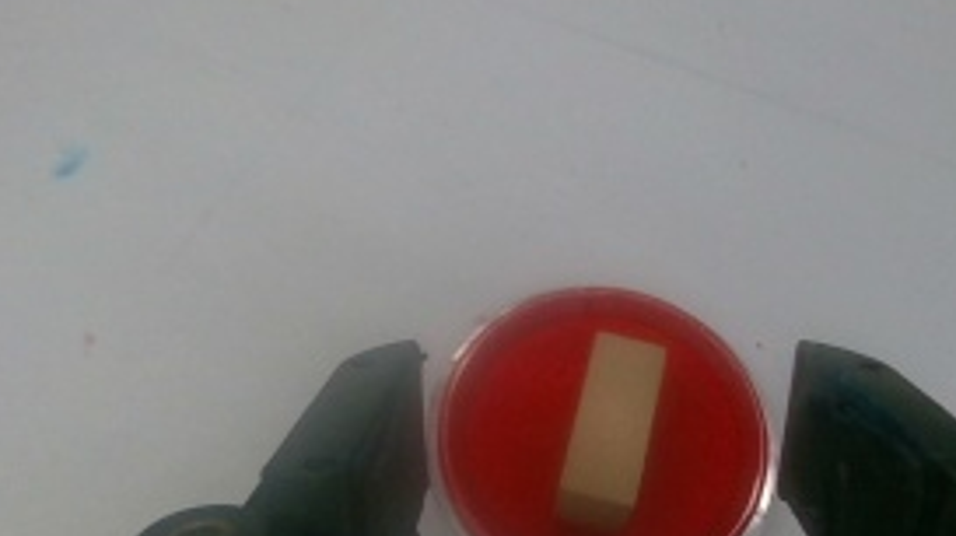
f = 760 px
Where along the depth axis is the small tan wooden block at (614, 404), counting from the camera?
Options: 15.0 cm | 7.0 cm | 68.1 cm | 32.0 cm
15.0 cm
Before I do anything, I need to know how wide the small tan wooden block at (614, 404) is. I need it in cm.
1.4 cm.
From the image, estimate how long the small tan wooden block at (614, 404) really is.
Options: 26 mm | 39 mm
39 mm
